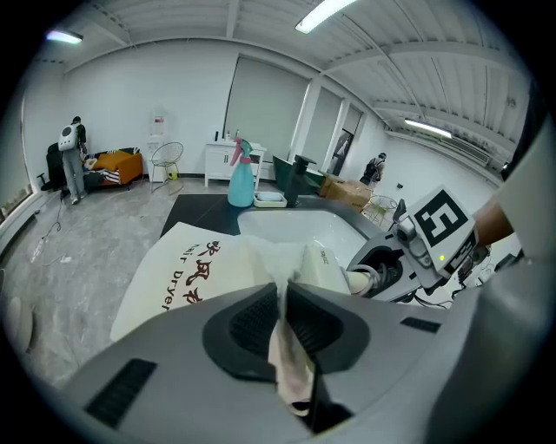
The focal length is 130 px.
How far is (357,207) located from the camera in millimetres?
2682

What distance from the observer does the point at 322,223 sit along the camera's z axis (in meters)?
0.48

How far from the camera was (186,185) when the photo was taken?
1.99 meters

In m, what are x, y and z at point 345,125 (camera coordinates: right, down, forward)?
(1.780, -2.568, 2.804)

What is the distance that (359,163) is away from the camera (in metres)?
3.44

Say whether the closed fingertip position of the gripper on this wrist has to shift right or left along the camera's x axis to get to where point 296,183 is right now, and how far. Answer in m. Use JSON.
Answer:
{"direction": "right", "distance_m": 0.056}

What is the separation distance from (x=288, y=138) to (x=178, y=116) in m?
2.24

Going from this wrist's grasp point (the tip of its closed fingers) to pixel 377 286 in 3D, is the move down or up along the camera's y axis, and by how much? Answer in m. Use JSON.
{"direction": "down", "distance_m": 0.048}

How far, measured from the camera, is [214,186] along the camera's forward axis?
218.0 cm

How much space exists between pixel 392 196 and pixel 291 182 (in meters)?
4.69

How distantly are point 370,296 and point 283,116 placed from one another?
10.389 feet

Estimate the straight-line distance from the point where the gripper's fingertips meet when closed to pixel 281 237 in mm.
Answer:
279

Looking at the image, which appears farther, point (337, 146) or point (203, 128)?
point (337, 146)

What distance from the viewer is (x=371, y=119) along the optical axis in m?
2.68

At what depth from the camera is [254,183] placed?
96.67 inches

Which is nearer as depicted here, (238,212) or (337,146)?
(238,212)

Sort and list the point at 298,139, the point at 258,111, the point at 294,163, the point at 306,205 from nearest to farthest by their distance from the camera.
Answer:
1. the point at 294,163
2. the point at 306,205
3. the point at 258,111
4. the point at 298,139

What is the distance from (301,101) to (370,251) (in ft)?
10.97

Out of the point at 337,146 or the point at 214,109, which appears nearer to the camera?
the point at 214,109

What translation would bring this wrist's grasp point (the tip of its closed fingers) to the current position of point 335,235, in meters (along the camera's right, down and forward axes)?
(0.194, -0.003, 0.330)

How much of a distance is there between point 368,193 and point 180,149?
393.5 cm

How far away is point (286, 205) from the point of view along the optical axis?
48.1 centimetres

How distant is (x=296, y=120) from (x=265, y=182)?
1562 mm

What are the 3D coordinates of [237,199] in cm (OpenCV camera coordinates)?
(-12.2, -6.5, 38.0)

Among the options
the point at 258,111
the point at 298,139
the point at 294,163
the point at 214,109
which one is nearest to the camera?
the point at 294,163

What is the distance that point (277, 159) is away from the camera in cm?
231.5

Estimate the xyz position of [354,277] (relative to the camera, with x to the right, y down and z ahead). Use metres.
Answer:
(0.118, 0.086, 0.176)
